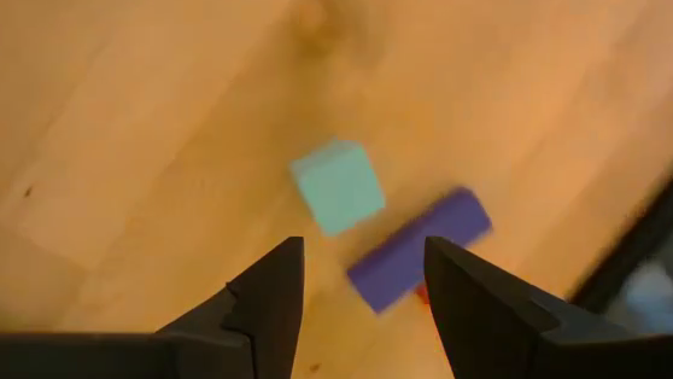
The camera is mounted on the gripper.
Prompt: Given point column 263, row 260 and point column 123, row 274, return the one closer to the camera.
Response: point column 263, row 260

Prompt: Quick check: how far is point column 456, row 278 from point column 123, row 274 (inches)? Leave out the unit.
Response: 7.2

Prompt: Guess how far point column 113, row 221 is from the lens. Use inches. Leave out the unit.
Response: 7.5

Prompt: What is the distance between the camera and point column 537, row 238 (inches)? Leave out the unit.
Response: 9.5

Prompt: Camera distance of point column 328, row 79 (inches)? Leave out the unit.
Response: 8.1

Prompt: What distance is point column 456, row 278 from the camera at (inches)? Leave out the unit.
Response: 3.1

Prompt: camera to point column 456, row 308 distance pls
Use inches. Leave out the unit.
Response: 3.0

